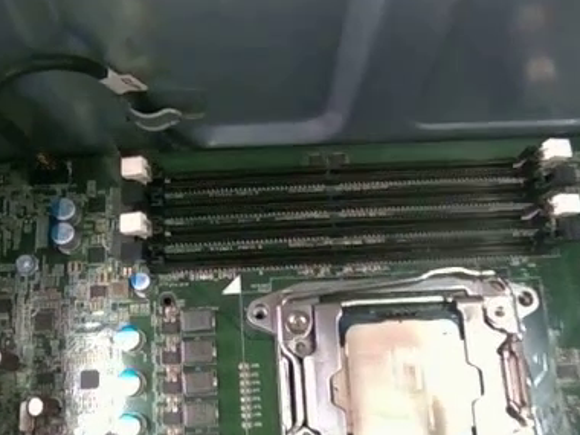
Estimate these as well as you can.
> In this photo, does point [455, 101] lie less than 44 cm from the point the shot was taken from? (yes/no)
Yes
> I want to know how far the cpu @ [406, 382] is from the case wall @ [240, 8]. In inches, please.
5.0 in
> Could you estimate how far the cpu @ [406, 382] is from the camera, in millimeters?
198 mm
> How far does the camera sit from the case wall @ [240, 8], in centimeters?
16.5 cm
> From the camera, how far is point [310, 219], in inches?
8.7 in
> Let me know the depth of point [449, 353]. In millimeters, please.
202 mm
